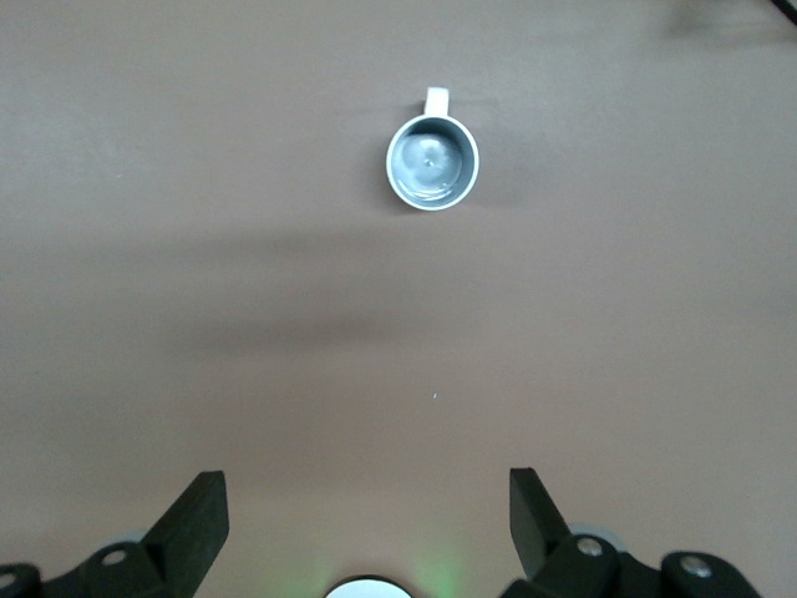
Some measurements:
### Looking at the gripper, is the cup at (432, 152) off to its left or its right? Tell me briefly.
Going by the photo, right.

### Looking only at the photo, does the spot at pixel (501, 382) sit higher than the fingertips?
Yes.

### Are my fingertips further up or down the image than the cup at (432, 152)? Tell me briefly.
In the image, the fingertips appear further down.

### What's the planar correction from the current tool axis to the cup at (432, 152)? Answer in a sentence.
It's 47 mm to the right and 174 mm up in the gripper's frame.

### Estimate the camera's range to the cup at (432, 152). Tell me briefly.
Depth: 505 mm.

